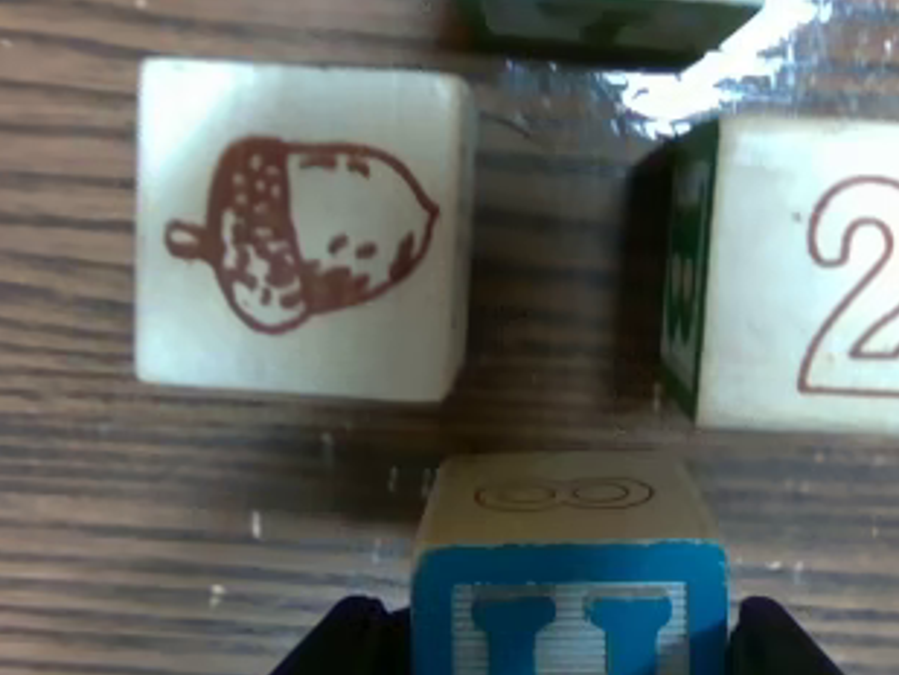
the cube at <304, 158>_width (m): 0.030
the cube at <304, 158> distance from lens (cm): 8.5
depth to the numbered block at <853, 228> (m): 0.086
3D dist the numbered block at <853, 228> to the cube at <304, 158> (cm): 5.0
